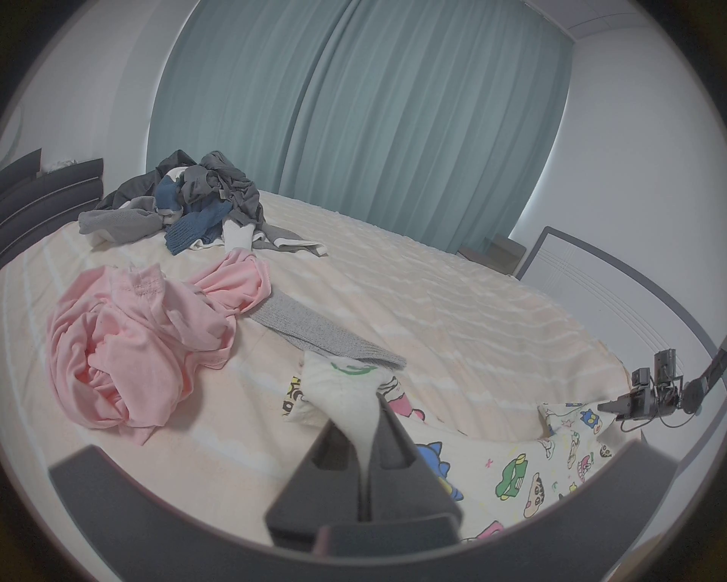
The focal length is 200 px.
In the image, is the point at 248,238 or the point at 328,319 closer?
the point at 328,319

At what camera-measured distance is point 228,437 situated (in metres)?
0.119

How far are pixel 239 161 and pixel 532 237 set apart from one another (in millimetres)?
2149

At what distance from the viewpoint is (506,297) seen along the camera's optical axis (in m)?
0.671

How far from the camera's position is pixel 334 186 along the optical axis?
3.890 ft

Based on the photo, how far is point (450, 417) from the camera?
0.201m

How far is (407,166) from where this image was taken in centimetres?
110.9

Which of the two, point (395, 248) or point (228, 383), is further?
point (395, 248)

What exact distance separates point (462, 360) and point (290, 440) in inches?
11.05

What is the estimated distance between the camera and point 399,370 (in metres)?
0.247

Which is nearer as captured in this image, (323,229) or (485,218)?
(323,229)

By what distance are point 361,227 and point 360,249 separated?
0.314 meters

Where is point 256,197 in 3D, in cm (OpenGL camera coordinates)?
(-25.5, 22.3, -40.8)

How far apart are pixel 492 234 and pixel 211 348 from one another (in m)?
1.813

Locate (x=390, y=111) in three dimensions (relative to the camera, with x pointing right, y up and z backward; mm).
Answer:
(170, 1091, -929)

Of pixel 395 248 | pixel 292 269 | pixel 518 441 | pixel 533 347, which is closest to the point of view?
pixel 518 441

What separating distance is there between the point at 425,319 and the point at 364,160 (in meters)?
1.142

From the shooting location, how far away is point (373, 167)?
1.113 metres

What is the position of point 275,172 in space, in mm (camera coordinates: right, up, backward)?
(-575, 782, -1106)

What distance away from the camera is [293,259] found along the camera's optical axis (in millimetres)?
411

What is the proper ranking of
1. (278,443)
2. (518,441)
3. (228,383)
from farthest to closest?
1. (518,441)
2. (228,383)
3. (278,443)

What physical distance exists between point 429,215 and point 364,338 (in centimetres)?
121.4

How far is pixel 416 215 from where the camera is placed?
4.188ft
